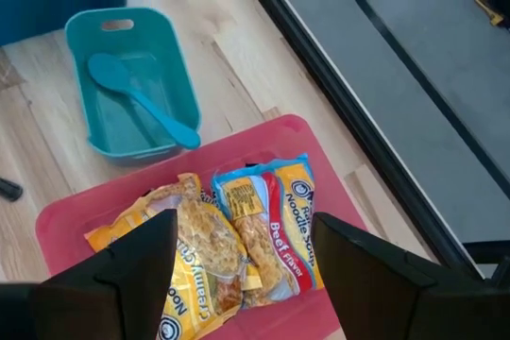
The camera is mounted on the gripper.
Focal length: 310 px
the red tray at pixel (299, 319) less than 0.5 metres from the end effector fingertips Yes.
Is the teal spoon at pixel (109, 72) to the gripper's left or to its right? Left, I think.
Find: distance between gripper tips and the utensil at pixel (4, 187). The utensil at pixel (4, 187) is 0.276 metres away.
